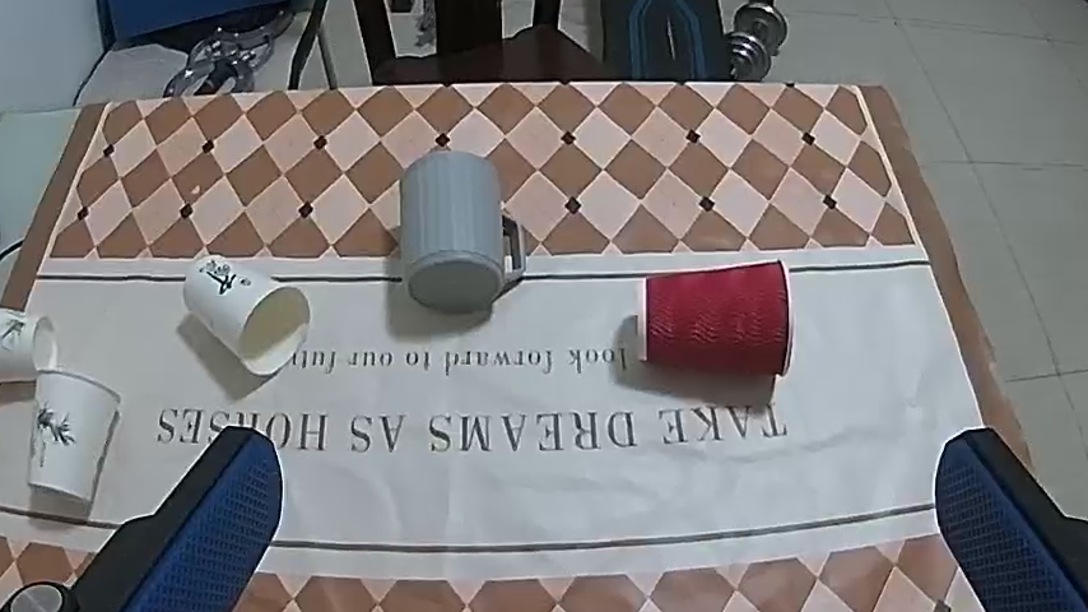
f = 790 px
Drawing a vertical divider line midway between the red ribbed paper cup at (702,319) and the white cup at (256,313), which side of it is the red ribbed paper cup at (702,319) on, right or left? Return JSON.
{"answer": "right"}

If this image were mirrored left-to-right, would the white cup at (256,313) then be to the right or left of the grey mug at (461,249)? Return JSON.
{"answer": "right"}

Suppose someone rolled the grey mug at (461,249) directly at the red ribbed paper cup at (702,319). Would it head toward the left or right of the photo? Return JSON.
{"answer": "right"}

